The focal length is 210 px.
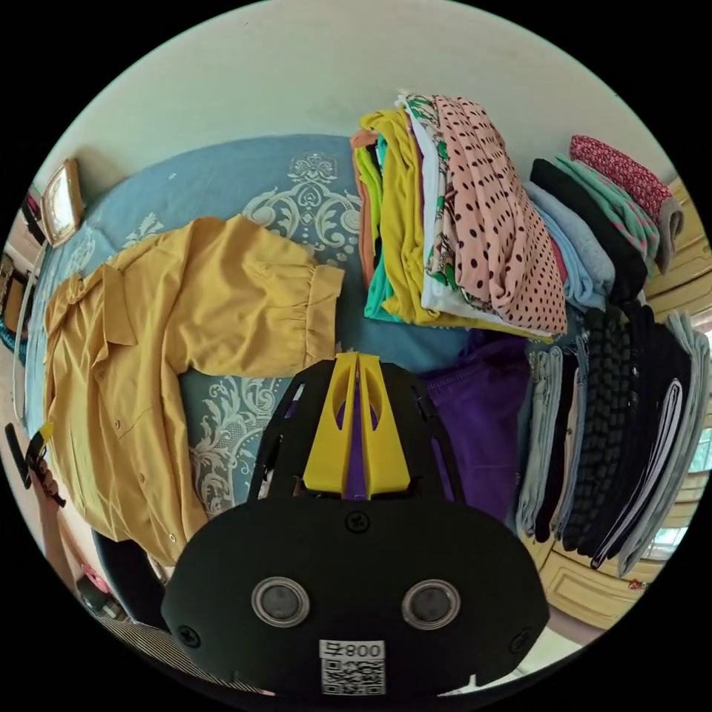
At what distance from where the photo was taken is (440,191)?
5.17 inches

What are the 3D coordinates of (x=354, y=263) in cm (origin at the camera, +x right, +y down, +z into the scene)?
(-0.5, -17.1, 33.2)

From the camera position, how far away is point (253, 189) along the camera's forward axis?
0.323m

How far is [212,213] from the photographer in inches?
12.03

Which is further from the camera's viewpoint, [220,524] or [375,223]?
[375,223]

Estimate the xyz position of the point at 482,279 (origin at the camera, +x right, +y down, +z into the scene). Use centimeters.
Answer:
(9.7, -6.4, 13.5)

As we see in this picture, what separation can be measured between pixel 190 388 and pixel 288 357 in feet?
0.598

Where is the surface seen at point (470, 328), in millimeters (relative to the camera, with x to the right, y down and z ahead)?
(200, -62, 330)

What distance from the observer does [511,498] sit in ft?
0.798

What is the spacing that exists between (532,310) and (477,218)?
11.1 cm

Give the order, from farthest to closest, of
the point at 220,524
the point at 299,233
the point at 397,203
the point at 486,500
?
1. the point at 299,233
2. the point at 486,500
3. the point at 397,203
4. the point at 220,524

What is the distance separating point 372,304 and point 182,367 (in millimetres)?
302

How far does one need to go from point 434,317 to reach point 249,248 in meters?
0.315

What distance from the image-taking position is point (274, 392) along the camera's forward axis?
0.289 metres

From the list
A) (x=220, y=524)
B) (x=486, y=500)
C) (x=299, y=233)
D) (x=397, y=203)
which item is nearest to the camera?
(x=220, y=524)

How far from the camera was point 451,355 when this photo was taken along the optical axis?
12.83 inches

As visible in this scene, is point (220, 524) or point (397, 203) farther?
point (397, 203)

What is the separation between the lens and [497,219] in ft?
0.407

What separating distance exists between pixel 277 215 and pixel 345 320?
25.9 cm

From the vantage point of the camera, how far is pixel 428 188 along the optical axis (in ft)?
0.465

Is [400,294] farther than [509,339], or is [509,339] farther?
[509,339]

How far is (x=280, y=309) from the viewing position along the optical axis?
0.274m

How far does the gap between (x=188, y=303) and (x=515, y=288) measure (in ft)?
1.456
